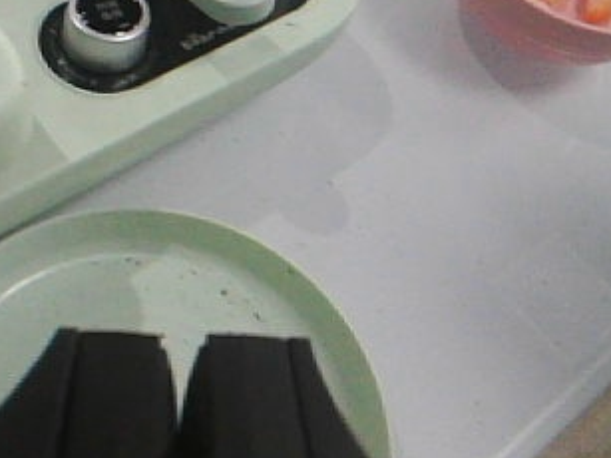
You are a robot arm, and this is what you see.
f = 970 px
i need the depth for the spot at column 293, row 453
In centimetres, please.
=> 9 cm
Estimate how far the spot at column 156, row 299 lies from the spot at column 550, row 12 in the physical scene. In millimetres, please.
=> 227 mm
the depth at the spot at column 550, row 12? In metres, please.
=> 0.47 m
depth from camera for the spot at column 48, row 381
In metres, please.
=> 0.10 m
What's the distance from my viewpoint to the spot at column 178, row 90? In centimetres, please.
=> 39 cm
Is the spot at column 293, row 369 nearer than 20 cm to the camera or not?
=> yes
